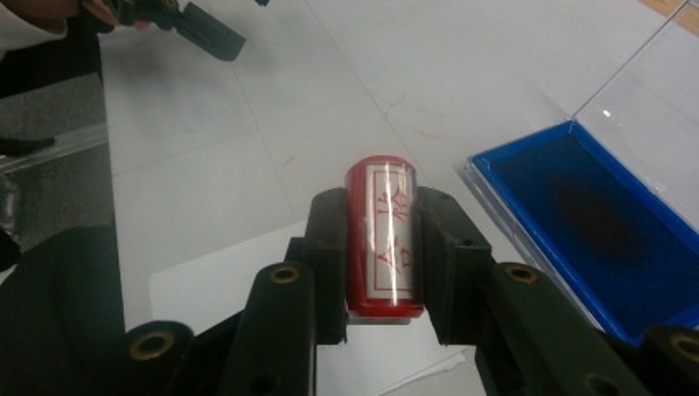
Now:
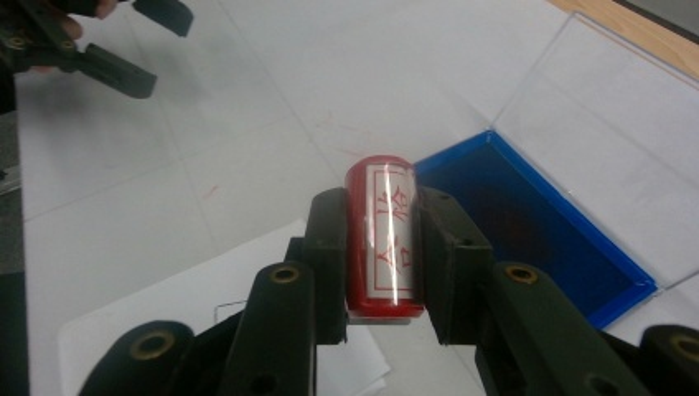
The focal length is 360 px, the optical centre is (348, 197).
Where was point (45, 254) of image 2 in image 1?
[133, 208]
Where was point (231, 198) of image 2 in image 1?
[308, 169]
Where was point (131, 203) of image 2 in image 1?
[211, 166]
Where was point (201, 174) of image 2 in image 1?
[278, 143]
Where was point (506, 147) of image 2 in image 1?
[590, 139]
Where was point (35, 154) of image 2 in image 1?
[120, 113]
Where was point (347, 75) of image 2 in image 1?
[420, 57]
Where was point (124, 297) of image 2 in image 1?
[208, 254]
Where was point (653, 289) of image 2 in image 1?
out of view
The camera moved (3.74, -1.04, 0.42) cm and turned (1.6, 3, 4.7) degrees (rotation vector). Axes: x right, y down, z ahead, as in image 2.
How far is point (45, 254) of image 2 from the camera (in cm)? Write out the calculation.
In image 1: (133, 208)
Lens distortion: small
Without the rotation = (133, 208) rotated by (-1.6, -3, -4.7) degrees = (108, 238)
Disparity in x = 108 - 45 = 63 px
Pixels from centre = 108 - 348 = -240 px
Depth = (focal length · move right - pixels from centre · move ahead) / disparity = (360 · 3.74 - (-240) · 0.42) / 63 = (1346.4 - (-100.8)) / 63 = 1447.2 / 63 = 23.0 cm
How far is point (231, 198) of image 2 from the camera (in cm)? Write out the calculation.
In image 1: (308, 169)
Lens distortion: small
Without the rotation = (308, 169) rotated by (-1.6, -3, -4.7) degrees = (287, 183)
Disparity in x = 287 - 231 = 56 px
Pixels from centre = 287 - 348 = -61 px
Depth = (focal length · move right - pixels from centre · move ahead) / disparity = (360 · 3.74 - (-61) · 0.42) / 56 = (1346.4 - (-25.62)) / 56 = 1372.02 / 56 = 24.5 cm
